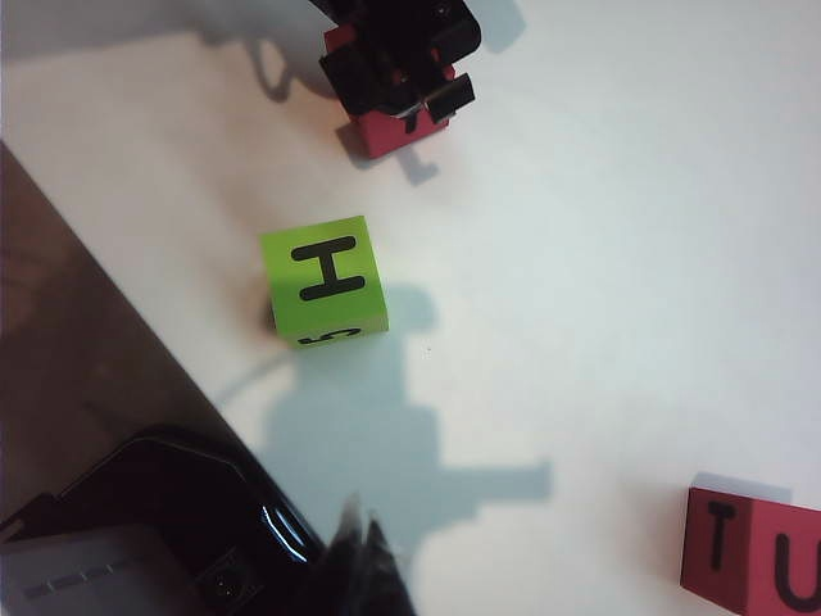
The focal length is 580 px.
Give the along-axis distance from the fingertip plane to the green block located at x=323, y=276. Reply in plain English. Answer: The fingertips would draw level with the green block located at x=323, y=276 after a forward move of 17.6 cm.
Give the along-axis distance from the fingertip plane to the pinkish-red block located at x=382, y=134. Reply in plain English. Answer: The fingertips would draw level with the pinkish-red block located at x=382, y=134 after a forward move of 25.8 cm.
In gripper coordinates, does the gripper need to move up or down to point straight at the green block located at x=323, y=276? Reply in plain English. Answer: To aim directly at the green block located at x=323, y=276, the end effector must shift, in its own frame, down.
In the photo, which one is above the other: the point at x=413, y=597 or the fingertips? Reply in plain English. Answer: The fingertips appear above the point at x=413, y=597 in the photo.
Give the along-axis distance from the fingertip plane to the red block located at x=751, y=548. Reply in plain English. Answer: The fingertips would draw level with the red block located at x=751, y=548 after a forward move of 10.2 cm.
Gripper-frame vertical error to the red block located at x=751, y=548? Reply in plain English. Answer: In the tool frame, the up-or-down offset from the tool line to the red block located at x=751, y=548 is 14.0 cm down.
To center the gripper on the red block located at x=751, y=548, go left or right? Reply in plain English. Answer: Relative to my fingers, the red block located at x=751, y=548 is on my right.
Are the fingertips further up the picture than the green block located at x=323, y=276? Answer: No.
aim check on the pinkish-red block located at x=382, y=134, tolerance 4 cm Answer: Yes.
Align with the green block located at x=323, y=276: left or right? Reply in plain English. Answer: In this image, the green block located at x=323, y=276 sits on the gripper's left.
